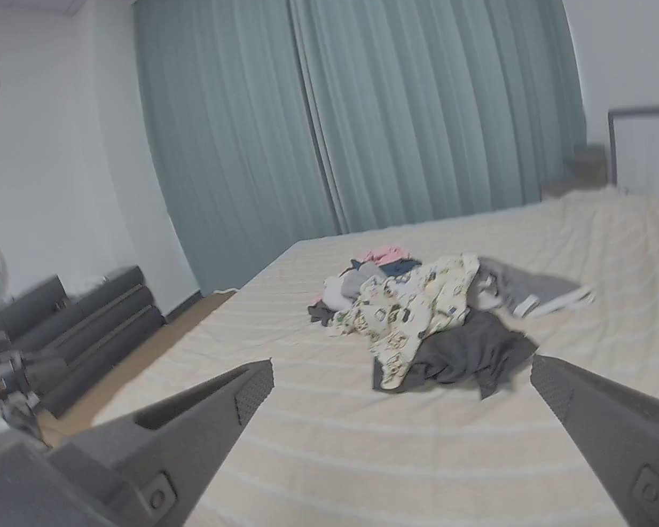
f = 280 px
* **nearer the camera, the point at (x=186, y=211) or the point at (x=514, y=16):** the point at (x=514, y=16)
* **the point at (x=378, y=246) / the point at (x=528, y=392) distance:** 1.01 m
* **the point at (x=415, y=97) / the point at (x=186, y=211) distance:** 2.08 m
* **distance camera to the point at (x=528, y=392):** 0.38 m
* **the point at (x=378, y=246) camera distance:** 1.34 m
